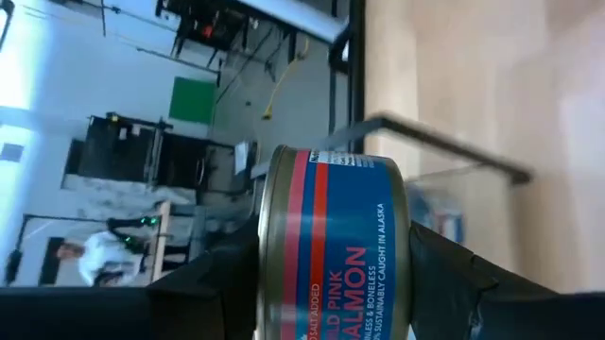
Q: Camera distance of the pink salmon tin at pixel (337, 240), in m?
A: about 0.082m
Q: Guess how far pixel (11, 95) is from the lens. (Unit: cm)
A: about 338.6cm
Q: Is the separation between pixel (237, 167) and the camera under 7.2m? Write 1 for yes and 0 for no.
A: 1
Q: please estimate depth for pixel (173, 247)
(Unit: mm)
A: about 2846mm
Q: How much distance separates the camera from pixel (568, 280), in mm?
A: about 228mm
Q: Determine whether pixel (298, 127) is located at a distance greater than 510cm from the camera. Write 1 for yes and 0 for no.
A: 0
